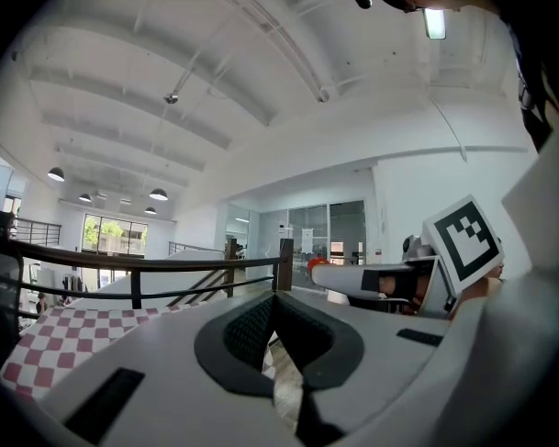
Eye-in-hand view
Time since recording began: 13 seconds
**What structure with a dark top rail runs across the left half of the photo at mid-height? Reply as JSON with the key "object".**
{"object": "railing"}

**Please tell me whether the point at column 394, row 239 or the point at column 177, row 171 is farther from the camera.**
the point at column 177, row 171

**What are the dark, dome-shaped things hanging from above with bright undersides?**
pendant lamps

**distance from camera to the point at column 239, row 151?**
3.10 m

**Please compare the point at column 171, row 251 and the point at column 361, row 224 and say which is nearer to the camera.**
the point at column 361, row 224

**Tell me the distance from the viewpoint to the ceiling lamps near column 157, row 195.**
3.02 m

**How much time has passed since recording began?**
13 seconds have passed since recording began.

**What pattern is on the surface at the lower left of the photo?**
It has a checkered pattern of white and reddish-pink squares.

